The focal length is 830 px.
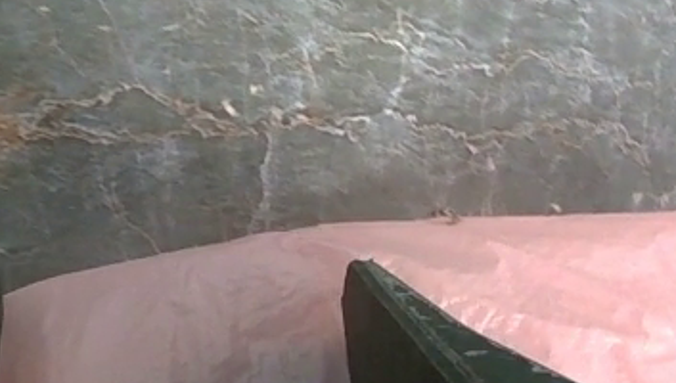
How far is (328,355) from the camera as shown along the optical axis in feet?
0.492

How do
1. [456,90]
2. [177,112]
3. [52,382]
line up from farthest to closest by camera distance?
[456,90], [177,112], [52,382]

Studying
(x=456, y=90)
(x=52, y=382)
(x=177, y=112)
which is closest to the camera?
(x=52, y=382)

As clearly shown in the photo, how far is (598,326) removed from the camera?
0.162m

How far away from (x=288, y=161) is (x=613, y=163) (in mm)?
112

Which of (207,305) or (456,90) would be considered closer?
(207,305)

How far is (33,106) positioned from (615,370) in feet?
0.375

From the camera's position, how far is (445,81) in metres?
0.206

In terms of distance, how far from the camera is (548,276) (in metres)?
0.162

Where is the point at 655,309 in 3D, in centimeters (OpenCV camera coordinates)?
(5.8, 2.2, 16.9)

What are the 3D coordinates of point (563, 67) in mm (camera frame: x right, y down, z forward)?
(58, -33, 232)

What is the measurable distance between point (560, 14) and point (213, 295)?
0.128 meters

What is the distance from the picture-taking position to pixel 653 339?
16.5 cm

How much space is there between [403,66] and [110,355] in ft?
0.319

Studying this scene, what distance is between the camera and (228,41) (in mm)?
167

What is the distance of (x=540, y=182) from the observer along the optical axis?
0.770 ft

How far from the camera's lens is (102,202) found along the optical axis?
0.510 feet

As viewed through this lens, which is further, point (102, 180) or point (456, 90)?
point (456, 90)

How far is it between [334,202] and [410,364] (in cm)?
8.4

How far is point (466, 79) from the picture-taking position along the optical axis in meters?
0.210

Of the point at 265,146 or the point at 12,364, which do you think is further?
the point at 265,146

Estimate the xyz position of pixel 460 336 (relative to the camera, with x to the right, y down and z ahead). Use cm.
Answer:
(1.5, 1.9, 11.2)

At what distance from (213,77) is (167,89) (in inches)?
0.42
